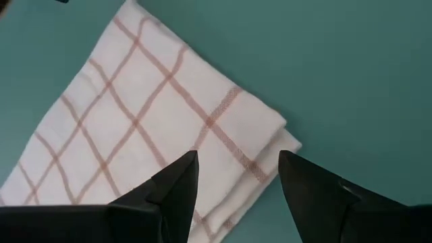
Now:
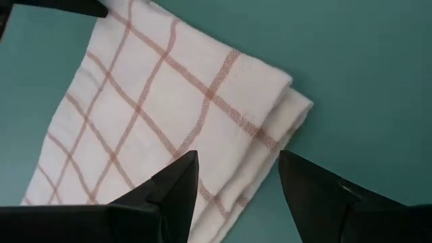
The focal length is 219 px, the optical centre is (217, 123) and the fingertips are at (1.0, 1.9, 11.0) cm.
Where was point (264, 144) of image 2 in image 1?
[255, 175]
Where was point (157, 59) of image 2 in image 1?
[161, 79]
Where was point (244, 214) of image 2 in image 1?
[228, 237]
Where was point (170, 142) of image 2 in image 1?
[164, 160]
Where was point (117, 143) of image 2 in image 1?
[109, 152]
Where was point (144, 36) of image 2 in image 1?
[151, 54]
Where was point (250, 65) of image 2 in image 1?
[250, 103]
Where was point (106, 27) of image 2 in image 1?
[113, 38]
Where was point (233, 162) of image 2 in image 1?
[225, 188]
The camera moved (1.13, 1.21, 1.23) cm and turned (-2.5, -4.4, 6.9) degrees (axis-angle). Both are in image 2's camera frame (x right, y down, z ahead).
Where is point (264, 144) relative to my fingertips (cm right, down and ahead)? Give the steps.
Match in image 1: (255, 175)
Lens distortion: small
With the camera's turn undone = (255, 175) rotated by (2.5, 4.4, -6.9) degrees = (278, 160)
Parallax in y = 160 - 144 = 16 px
Pixels from centre = 160 - 123 = 37 px
Depth = (focal length × move down - pixels from centre × move ahead) / parallax = (219 × 1.21 - 37 × 1.23) / 16 = (264.99 - 45.51) / 16 = 219.48 / 16 = 13.7 cm
Right of the camera = (x - centre x) × depth / focal length = (264 - 217) × 13.7 / 219 = 2.9 cm
Down from the camera = (y - centre y) × depth / focal length = (144 - 123) × 13.7 / 219 = 1.3 cm
From the fingertips = (right, down, depth) - fingertips = (2.9, 1.3, 13.7) - (1.0, 1.9, 11.0) = (1.9, -0.6, 2.7) cm
If I closed now, would that point be between the fingertips? no
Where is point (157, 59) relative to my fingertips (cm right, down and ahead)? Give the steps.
Match in image 1: (161, 79)
Lens distortion: small
With the camera's turn undone = (161, 79) rotated by (2.5, 4.4, -6.9) degrees = (173, 76)
Parallax in y = 76 - 59 = 17 px
Pixels from centre = 76 - 123 = -47 px
Depth = (focal length × move down - pixels from centre × move ahead) / parallax = (219 × 1.21 - (-47) × 1.23) / 17 = (264.99 - (-57.81)) / 17 = 322.8 / 17 = 19.0 cm
Right of the camera = (x - centre x) × depth / focal length = (157 - 217) × 19.0 / 219 = -5.2 cm
Down from the camera = (y - centre y) × depth / focal length = (59 - 123) × 19.0 / 219 = -5.6 cm
From the fingertips = (right, down, depth) - fingertips = (-5.2, -5.6, 19.0) - (1.0, 1.9, 11.0) = (-6.2, -7.5, 8.0) cm
If I closed now, would that point be between the fingertips? no
